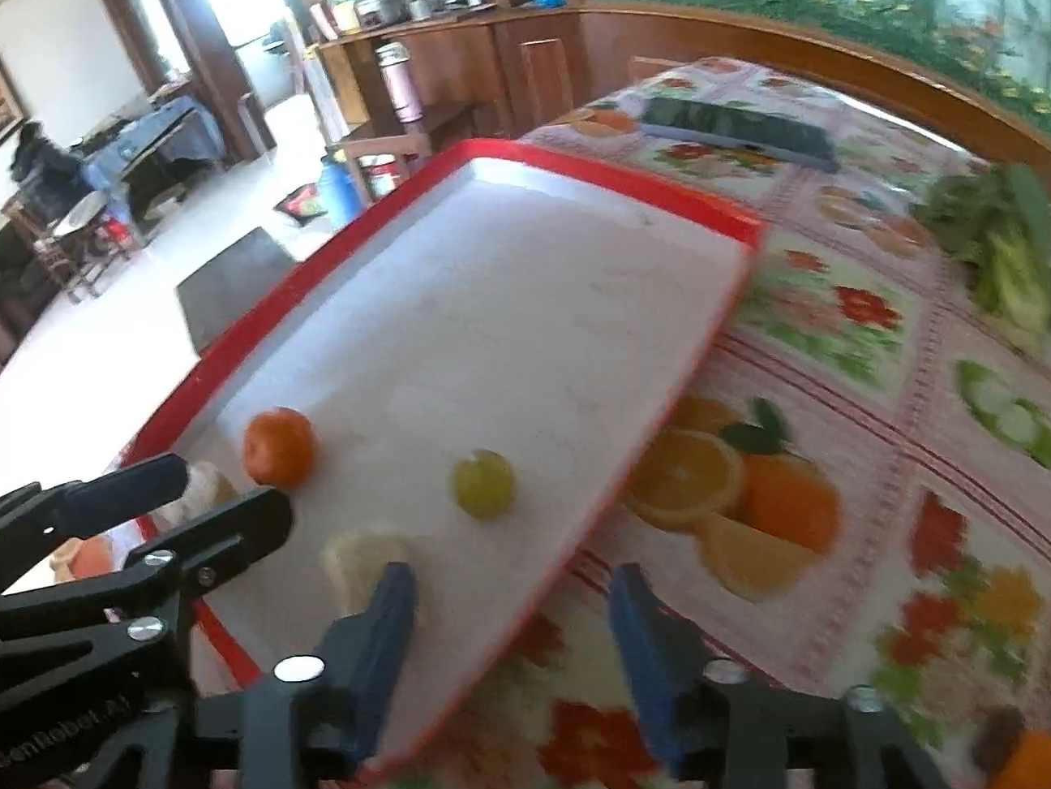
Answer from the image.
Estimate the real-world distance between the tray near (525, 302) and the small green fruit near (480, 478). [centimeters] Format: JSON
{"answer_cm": 10.7}
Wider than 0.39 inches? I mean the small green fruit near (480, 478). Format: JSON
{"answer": true}
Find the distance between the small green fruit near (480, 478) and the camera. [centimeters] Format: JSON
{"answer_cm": 17.0}
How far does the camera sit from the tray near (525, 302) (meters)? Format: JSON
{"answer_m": 0.237}
